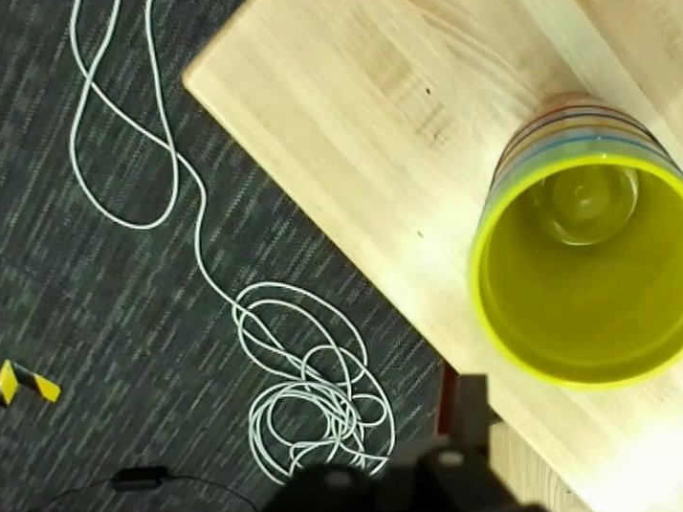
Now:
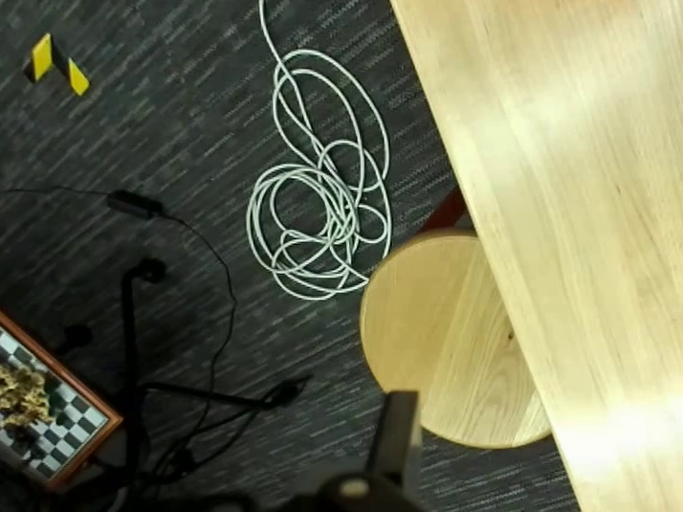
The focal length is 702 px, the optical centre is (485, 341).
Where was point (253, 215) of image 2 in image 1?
[256, 443]
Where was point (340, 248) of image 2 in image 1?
[348, 441]
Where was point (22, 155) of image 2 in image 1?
[15, 475]
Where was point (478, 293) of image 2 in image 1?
[524, 466]
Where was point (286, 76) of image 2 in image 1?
[244, 312]
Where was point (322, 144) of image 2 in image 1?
[299, 358]
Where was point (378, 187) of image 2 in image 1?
[364, 374]
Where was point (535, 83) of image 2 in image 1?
hidden
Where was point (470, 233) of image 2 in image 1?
[497, 419]
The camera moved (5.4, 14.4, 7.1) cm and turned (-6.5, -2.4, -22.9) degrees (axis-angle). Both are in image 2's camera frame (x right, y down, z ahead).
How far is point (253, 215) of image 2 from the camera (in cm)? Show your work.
Same point in image 1: (256, 443)
Lens distortion: small
Without the rotation = (256, 443) rotated by (6.5, 2.4, 22.9) degrees = (282, 274)
Parallax in y = 274 - 215 = 59 px
Pixels from centre = 274 - 341 = -67 px
Depth = (focal length * move down - pixels from centre * move ahead) / parallax = (702 * 14.4 - (-67) * 7.1) / 59 = (10108.8 - (-475.7)) / 59 = 10584.5 / 59 = 179.4 cm
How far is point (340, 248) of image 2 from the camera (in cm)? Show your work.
Same point in image 1: (348, 441)
Lens distortion: small
Without the rotation = (348, 441) rotated by (6.5, 2.4, 22.9) degrees = (366, 308)
Parallax in y = 308 - 248 = 60 px
Pixels from centre = 308 - 341 = -33 px
Depth = (focal length * move down - pixels from centre * move ahead) / parallax = (702 * 14.4 - (-33) * 7.1) / 60 = (10108.8 - (-234.3)) / 60 = 10343.1 / 60 = 172.4 cm
